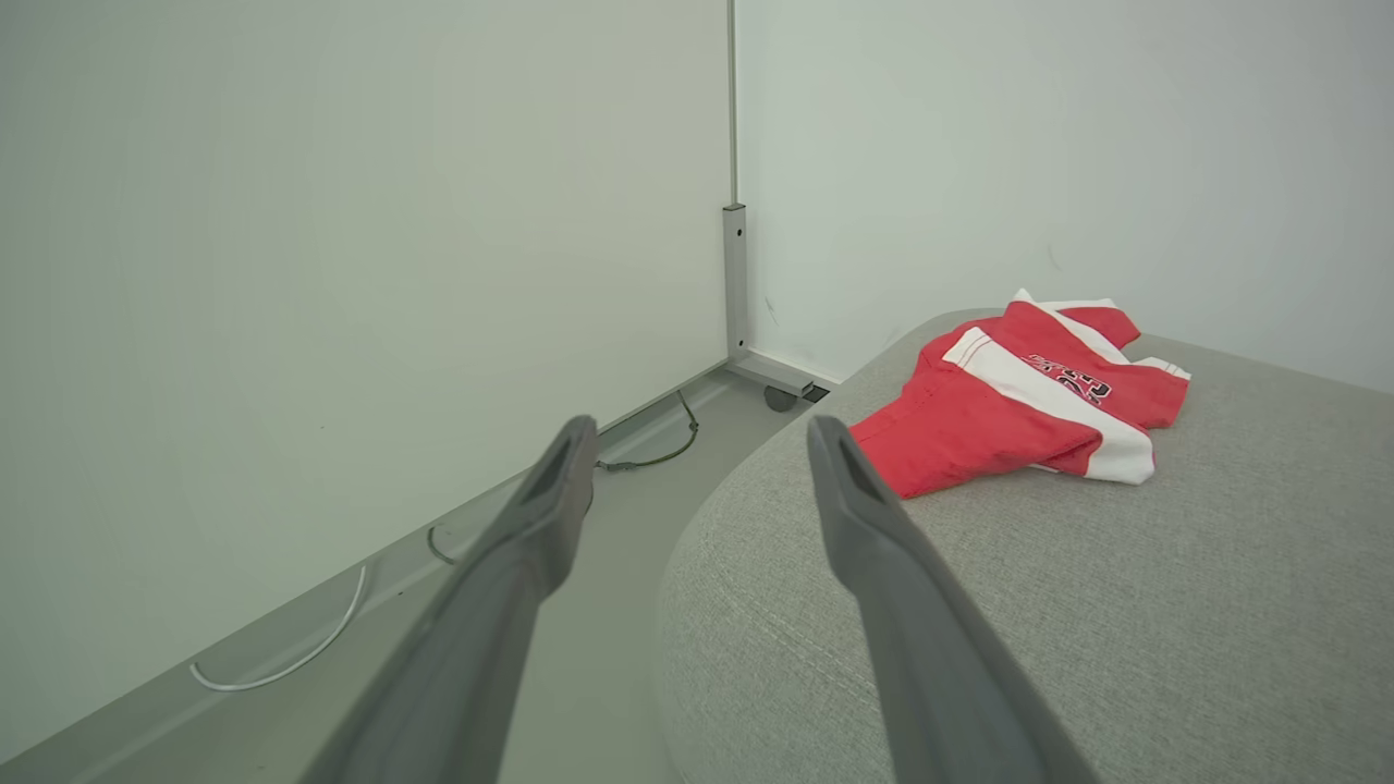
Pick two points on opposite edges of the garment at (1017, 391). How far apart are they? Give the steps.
Actual size ≈ 19.9 cm
Edge pixels: (900, 398), (1187, 381)
Apparent size = √((1187 − 900)² + (398 − 381)²) = 288 px
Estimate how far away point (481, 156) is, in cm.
60.9
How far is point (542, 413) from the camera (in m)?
0.78
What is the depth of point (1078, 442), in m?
0.29
